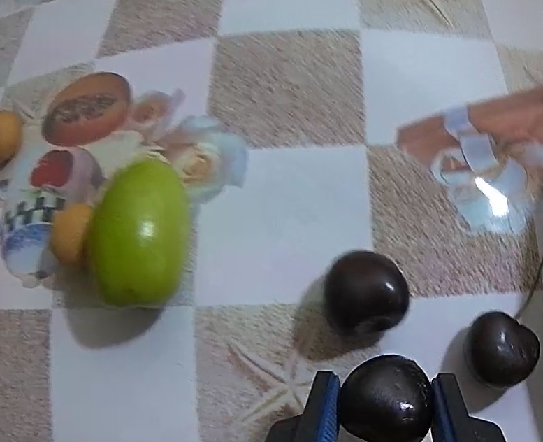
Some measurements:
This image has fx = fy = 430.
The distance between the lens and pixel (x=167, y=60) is 19.2cm.
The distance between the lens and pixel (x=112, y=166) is 17.9cm.
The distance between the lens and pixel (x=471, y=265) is 14.5cm.
